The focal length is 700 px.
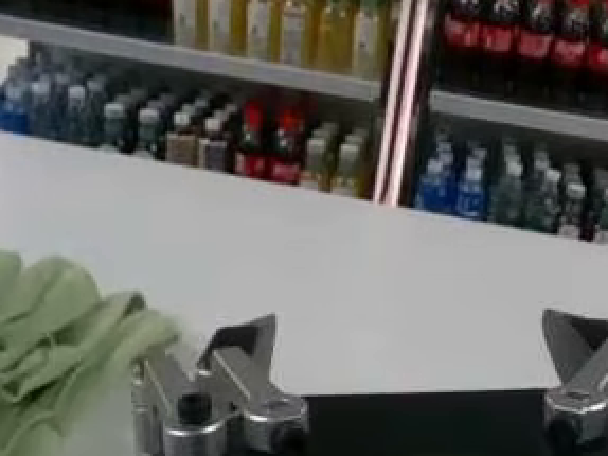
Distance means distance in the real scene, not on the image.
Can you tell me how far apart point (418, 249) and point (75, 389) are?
0.28m

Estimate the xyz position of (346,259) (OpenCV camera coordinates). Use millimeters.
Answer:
(33, 24, 520)

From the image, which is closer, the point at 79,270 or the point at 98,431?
the point at 98,431

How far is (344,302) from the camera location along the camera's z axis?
1.533ft

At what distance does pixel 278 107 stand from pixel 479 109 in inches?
18.87

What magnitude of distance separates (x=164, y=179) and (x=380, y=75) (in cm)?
86.8

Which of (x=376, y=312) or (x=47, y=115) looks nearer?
(x=376, y=312)

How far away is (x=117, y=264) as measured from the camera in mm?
485

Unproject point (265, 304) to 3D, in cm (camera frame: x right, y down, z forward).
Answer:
(-2.2, 4.9, 45.7)

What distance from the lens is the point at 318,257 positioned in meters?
0.52

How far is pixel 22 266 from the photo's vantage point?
0.46 m

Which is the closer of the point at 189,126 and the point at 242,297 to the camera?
the point at 242,297

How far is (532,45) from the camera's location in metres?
1.33

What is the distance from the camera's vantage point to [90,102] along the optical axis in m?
1.57

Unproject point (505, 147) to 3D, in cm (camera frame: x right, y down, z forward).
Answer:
(45.8, -18.3, 153.7)

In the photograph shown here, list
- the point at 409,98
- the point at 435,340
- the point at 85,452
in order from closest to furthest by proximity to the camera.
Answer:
the point at 85,452 → the point at 435,340 → the point at 409,98

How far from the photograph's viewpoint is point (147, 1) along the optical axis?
1.46 metres

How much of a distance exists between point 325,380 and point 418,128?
3.307 ft

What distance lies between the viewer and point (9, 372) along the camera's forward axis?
375 millimetres

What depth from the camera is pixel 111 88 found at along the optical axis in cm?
165.7

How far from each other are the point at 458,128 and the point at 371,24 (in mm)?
379

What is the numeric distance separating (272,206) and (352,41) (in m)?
0.90

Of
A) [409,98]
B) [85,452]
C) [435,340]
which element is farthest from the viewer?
[409,98]
